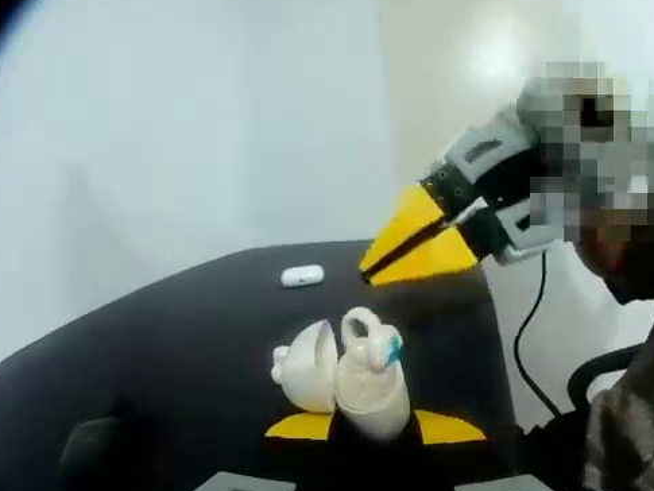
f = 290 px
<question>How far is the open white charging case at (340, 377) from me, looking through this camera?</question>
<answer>9.6 cm.</answer>
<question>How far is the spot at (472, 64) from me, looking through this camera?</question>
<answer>58.2 cm.</answer>
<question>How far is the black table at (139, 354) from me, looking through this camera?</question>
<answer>23.0 cm.</answer>
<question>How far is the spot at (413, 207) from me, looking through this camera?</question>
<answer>13.0 cm.</answer>
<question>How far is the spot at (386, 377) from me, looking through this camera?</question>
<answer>9.1 cm.</answer>
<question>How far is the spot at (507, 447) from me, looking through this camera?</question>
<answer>8.1 cm.</answer>
